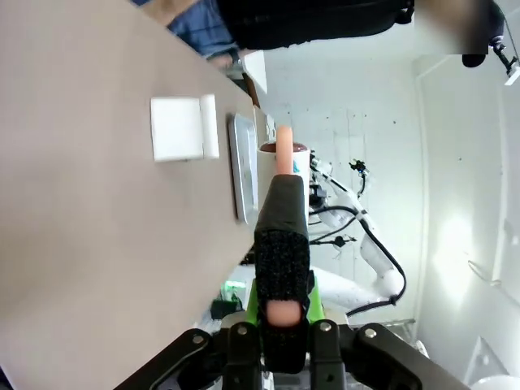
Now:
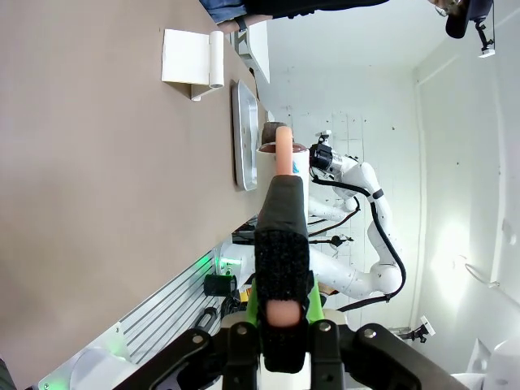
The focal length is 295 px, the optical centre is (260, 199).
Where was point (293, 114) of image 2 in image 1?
[292, 112]
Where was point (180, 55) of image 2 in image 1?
[171, 128]
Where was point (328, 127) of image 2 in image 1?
[328, 124]
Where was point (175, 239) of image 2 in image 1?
[183, 304]
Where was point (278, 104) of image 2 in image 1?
[276, 101]
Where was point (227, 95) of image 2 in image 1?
[224, 132]
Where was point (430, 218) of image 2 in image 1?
[432, 213]
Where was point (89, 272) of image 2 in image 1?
[115, 370]
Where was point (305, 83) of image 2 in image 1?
[303, 79]
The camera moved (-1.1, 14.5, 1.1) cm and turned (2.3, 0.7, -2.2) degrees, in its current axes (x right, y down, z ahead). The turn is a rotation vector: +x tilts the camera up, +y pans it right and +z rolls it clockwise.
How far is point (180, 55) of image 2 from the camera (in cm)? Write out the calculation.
Same point in image 1: (171, 128)
Lens distortion: too large to triangulate
Estimated depth ≈ 45.9 cm
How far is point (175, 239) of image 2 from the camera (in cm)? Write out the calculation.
Same point in image 1: (183, 304)
Lens distortion: too large to triangulate
Estimated depth ≈ 50.4 cm
